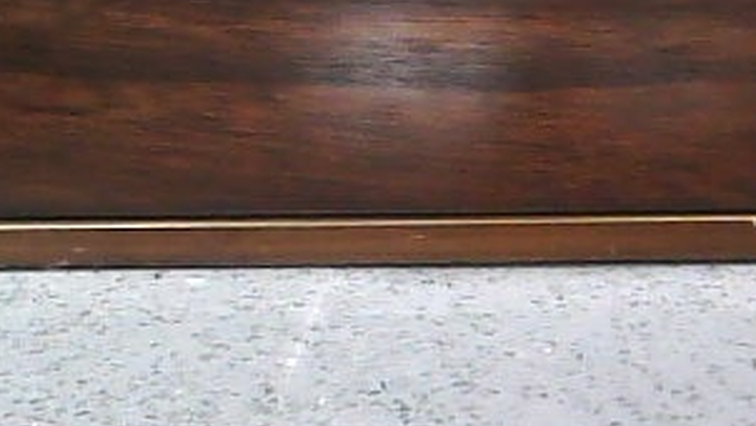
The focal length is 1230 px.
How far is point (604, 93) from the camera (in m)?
0.331
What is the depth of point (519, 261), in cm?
34.7
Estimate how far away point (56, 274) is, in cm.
34.6
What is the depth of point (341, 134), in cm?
33.4
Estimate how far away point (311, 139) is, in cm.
33.4
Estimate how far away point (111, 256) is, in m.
0.345
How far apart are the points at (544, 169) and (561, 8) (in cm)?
4.4
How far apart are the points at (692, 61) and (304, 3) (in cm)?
10.3
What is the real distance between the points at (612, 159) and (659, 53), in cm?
3.1
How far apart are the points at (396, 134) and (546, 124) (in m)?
0.041
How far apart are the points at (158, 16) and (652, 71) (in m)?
0.130
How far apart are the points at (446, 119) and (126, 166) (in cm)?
8.9
